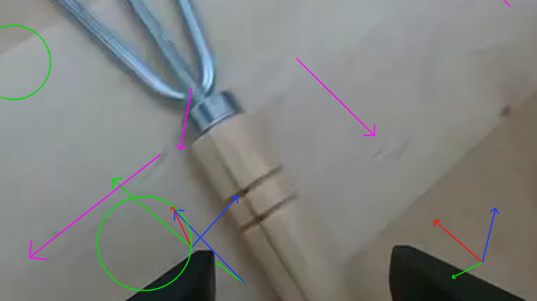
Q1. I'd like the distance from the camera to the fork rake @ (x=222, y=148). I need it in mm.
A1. 108 millimeters

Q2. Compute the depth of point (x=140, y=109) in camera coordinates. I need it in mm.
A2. 115 millimeters

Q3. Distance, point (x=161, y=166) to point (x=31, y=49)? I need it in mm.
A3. 41 millimeters

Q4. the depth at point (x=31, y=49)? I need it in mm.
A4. 110 millimeters

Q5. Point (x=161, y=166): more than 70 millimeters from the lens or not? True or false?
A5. true

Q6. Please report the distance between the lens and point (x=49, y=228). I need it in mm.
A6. 103 millimeters

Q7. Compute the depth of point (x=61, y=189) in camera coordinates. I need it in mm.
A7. 105 millimeters

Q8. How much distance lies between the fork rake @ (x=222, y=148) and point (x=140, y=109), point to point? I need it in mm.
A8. 24 millimeters

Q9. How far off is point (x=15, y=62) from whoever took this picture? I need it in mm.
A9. 108 millimeters

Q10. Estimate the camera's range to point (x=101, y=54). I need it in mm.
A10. 115 millimeters

